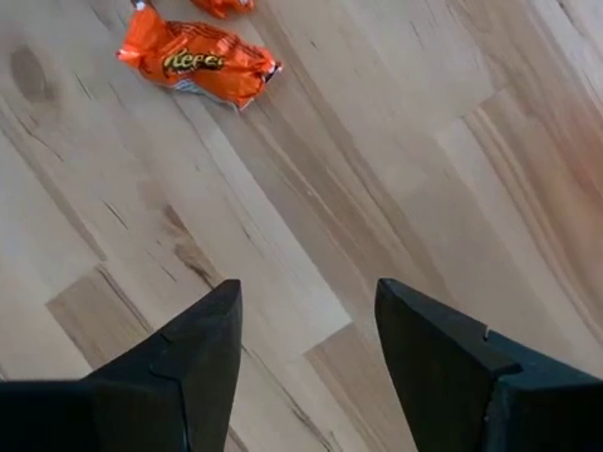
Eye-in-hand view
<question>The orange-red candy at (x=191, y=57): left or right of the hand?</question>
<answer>left</answer>
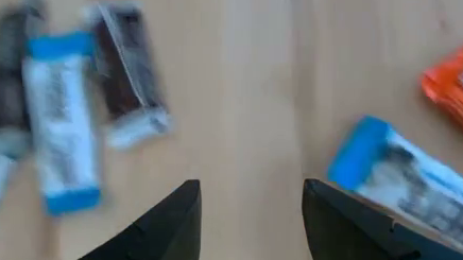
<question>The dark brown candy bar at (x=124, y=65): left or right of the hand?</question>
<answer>left</answer>
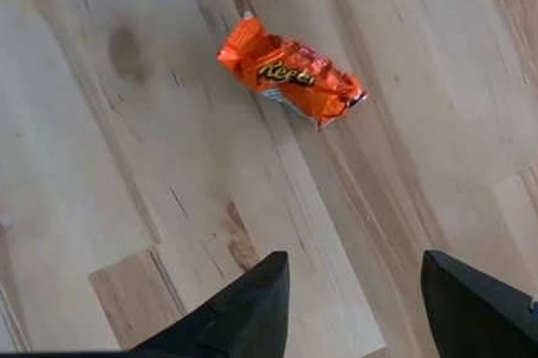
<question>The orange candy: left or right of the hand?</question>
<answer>left</answer>
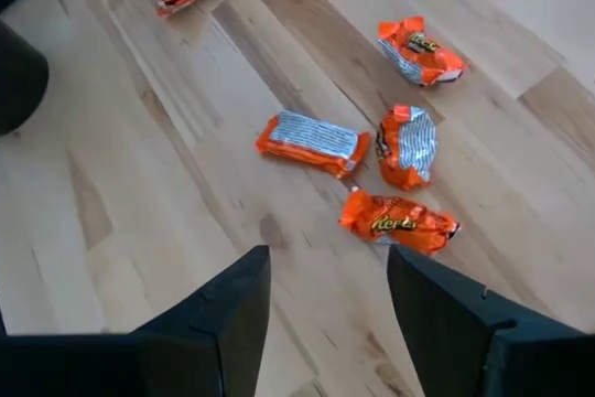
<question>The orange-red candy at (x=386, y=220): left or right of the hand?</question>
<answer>right</answer>
